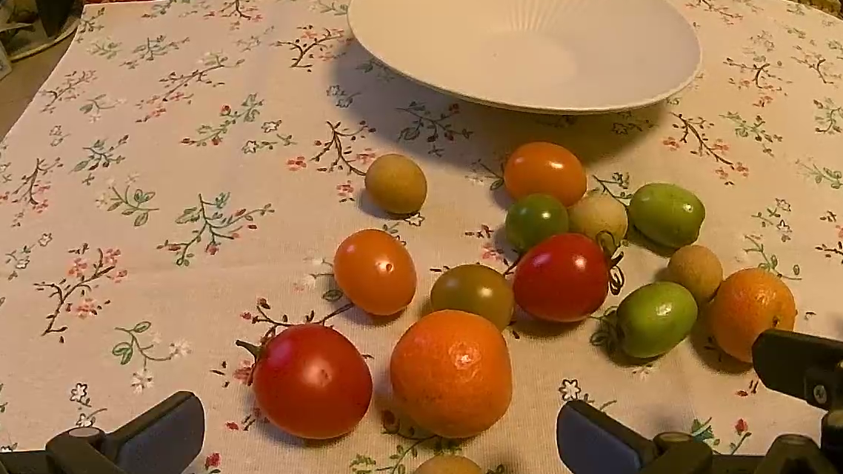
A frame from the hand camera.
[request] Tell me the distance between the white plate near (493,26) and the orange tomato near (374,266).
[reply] 8.8 inches
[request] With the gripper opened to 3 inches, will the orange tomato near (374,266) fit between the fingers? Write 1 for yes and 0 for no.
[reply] 1
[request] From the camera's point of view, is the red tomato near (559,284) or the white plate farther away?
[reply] the white plate
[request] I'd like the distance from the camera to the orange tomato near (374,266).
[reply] 8.2 inches
